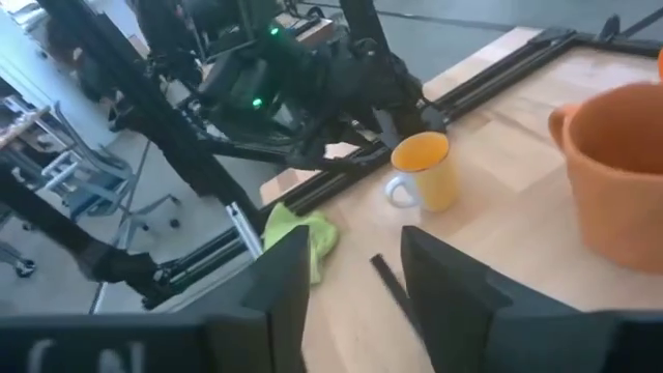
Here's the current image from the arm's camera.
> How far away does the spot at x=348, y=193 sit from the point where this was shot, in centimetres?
66.3
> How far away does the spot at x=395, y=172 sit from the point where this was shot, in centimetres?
64.3
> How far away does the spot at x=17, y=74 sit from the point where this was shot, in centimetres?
371.5
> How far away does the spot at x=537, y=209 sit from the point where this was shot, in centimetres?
28.9
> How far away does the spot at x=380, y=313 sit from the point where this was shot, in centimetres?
44.9
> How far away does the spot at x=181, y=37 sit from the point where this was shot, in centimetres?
194.4
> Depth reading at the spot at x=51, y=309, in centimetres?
261.3
